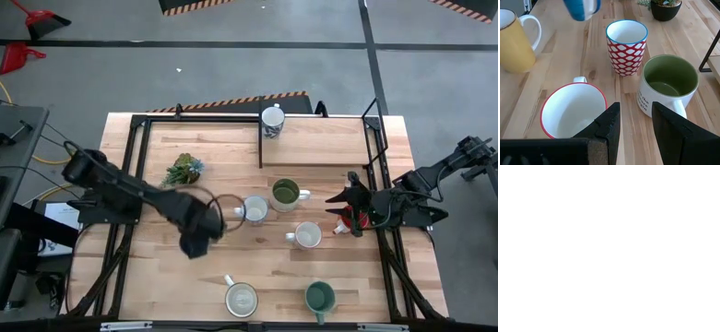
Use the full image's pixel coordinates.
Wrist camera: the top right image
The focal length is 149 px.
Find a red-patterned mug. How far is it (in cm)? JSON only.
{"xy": [626, 46], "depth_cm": 27.3}
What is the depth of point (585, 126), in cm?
28.5
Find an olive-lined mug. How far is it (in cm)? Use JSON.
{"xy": [668, 87], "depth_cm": 33.0}
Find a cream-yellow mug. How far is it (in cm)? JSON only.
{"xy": [501, 41], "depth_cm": 28.9}
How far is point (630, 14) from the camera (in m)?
0.54
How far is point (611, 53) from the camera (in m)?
0.31
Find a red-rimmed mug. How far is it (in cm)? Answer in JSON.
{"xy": [572, 112], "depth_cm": 24.9}
